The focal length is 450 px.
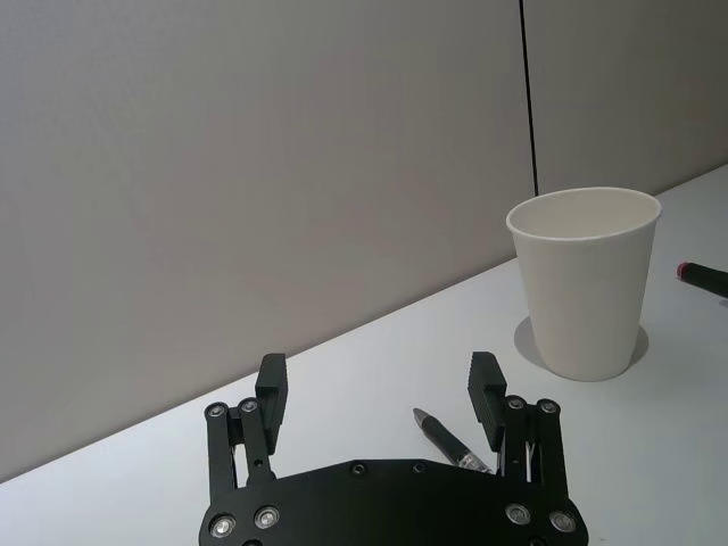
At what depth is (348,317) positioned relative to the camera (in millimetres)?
441

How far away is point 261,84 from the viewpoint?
34.1cm

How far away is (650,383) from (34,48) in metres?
0.45

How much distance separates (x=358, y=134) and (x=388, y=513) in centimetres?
33.3

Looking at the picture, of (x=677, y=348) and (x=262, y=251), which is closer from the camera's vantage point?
(x=677, y=348)

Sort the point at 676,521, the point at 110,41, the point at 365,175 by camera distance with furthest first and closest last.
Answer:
the point at 365,175 → the point at 110,41 → the point at 676,521

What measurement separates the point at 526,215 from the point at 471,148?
0.14 m

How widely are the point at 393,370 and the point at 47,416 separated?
284 mm

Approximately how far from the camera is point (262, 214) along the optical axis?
1.227 ft

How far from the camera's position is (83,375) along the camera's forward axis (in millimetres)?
360

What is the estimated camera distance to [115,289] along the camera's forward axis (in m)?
0.35

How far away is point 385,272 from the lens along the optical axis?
440 mm

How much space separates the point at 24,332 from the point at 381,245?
297 mm

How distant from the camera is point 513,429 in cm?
13.9

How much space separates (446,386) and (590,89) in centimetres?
35.3

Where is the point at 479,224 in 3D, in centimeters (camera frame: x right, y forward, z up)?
(12.1, 46.5, 5.3)

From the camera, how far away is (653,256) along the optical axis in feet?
1.40

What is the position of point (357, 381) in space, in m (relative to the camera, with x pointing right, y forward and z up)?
(-0.004, 0.369, -0.087)

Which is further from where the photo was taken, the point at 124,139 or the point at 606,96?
the point at 606,96

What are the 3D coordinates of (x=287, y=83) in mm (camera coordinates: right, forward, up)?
(-59, 348, 150)

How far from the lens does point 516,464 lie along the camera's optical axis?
0.13m

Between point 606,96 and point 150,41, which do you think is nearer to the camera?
point 150,41

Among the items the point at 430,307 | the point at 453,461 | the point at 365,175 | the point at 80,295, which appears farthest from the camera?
the point at 430,307
